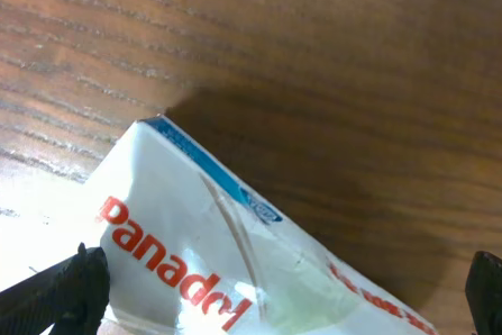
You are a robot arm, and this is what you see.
What lateral offset separates the box located at x=257, y=265 from the gripper's fingertips?
7 mm left
